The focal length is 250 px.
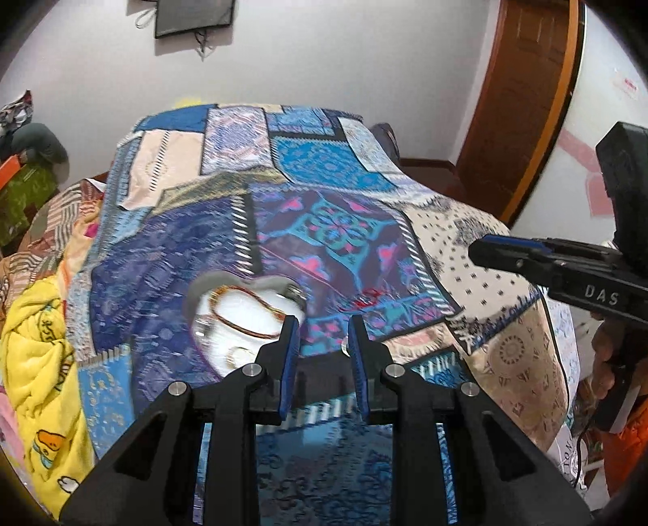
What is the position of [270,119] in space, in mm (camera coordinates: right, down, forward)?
(-155, -402, 613)

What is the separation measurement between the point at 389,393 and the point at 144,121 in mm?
774

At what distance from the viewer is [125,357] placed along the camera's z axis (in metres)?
0.15

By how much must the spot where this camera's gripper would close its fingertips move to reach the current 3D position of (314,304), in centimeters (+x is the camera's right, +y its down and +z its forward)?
(-0.9, 0.6, 10.1)

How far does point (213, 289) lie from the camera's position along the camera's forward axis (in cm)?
18.9

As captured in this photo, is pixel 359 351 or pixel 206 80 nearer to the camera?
pixel 359 351

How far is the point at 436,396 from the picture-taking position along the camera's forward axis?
66 millimetres

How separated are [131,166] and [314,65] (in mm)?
1194

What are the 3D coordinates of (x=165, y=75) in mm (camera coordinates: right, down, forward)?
(-824, -959, 805)

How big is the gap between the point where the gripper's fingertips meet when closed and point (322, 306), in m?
0.10

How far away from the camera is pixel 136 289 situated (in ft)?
0.63

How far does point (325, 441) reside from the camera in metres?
0.14

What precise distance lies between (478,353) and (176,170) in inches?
24.01

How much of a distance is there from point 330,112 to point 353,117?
80mm

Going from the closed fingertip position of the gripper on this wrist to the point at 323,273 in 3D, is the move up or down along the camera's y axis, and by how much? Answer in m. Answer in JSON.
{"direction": "up", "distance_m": 0.022}

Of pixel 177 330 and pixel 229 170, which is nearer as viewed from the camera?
pixel 177 330

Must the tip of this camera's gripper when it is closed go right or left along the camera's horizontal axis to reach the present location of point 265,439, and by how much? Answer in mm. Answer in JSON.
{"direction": "left", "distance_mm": 40}

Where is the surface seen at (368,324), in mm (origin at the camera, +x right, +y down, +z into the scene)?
(41, 60, 227)

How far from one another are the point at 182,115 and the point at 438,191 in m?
1.75

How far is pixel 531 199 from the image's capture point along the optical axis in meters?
0.87

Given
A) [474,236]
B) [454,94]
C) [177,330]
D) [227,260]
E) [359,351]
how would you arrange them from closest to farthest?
[359,351]
[177,330]
[227,260]
[474,236]
[454,94]

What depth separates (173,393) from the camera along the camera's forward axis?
2.39 inches

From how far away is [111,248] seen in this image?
0.22 m

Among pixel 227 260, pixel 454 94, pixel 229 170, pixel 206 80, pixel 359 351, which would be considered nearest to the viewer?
pixel 359 351

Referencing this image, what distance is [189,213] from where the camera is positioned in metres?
0.26

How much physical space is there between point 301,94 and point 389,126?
61.9 cm

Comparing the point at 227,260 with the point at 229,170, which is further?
the point at 229,170
